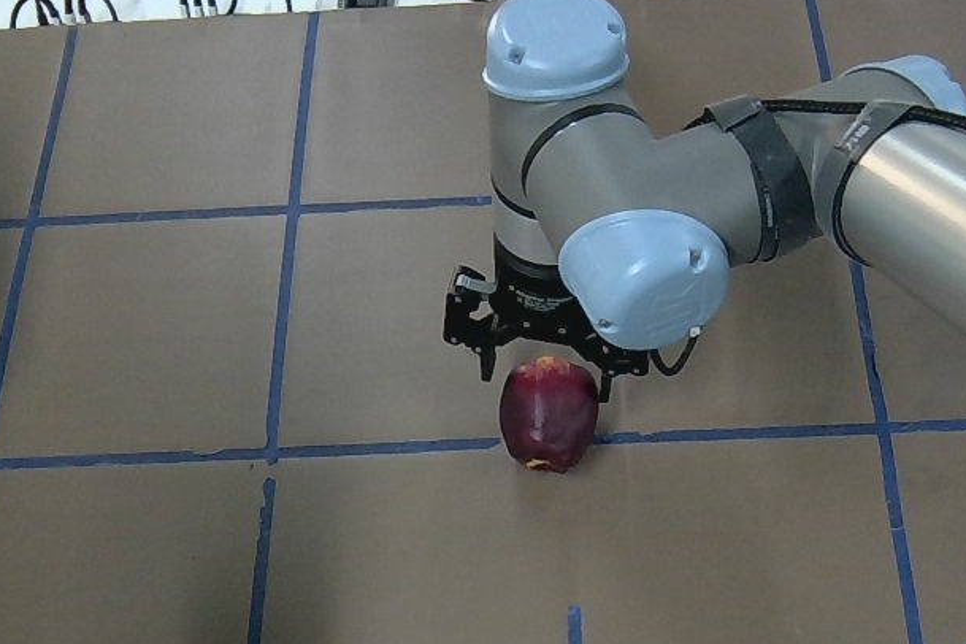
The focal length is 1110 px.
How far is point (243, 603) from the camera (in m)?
0.84
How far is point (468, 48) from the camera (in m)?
1.06
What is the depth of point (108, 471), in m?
0.90
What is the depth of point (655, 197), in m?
0.54
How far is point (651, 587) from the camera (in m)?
0.83
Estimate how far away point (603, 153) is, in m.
0.56
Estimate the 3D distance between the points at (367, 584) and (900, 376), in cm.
45.6
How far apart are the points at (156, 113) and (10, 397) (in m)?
0.31
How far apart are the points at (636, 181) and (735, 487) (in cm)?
37.0
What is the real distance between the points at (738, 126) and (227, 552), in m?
0.52
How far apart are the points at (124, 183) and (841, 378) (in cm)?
66.5
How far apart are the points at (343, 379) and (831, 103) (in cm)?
49.4
